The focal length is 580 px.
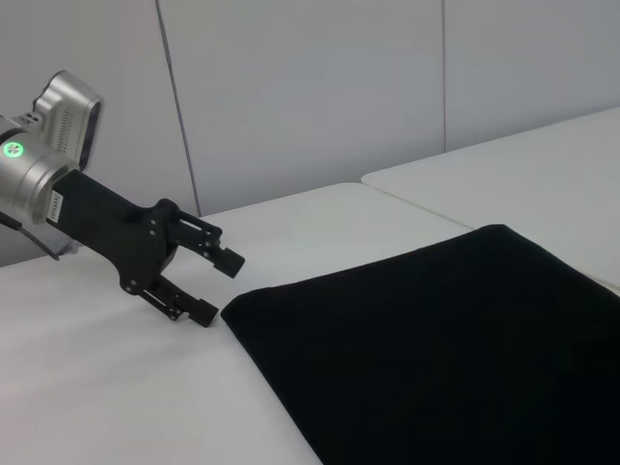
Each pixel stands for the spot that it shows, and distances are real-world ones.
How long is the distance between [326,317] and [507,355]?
0.441 ft

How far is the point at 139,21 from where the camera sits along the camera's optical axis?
2.264 ft

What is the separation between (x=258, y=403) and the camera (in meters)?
0.376

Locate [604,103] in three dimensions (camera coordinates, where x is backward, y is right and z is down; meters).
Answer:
(-1.008, 0.491, -0.222)

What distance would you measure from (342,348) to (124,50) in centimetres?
47.4

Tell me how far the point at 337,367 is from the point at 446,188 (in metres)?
0.400

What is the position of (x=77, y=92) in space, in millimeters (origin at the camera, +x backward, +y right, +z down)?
(-473, -191, -113)

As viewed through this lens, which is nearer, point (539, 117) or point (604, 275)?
point (604, 275)

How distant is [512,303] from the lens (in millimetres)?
449

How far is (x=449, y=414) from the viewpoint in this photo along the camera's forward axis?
13.39 inches

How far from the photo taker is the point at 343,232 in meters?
0.630

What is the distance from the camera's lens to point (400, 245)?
58.3 centimetres

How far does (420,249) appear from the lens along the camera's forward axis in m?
0.556

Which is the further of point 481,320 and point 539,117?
point 539,117

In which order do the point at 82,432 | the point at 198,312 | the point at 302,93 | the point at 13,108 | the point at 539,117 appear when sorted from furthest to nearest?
the point at 539,117 > the point at 302,93 > the point at 13,108 > the point at 198,312 > the point at 82,432

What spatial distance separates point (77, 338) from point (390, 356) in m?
0.259

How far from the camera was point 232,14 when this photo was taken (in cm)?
72.8
